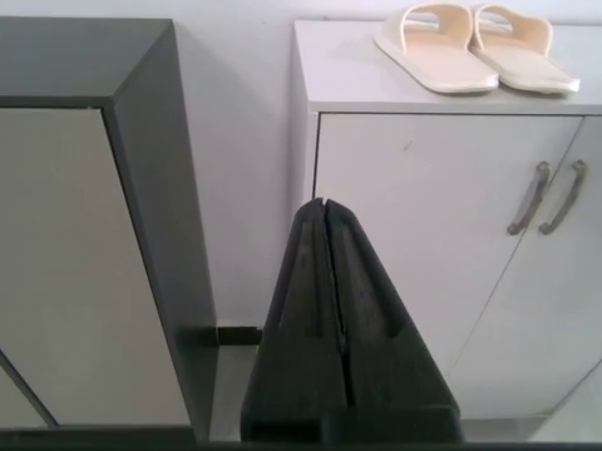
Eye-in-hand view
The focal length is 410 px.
Say the depth of the surface at (x=425, y=164). Tell me briefly.
I'd say 370 millimetres.
Distance of the surface at (x=517, y=293) from the lens? Tell me briefly.
I'd estimate 511 millimetres.
Is the surface at (x=183, y=402) farther from the camera than the surface at (x=414, y=290)?
yes
Quick one: depth of the surface at (x=43, y=318)? Tell me briefly.
About 463 millimetres from the camera.
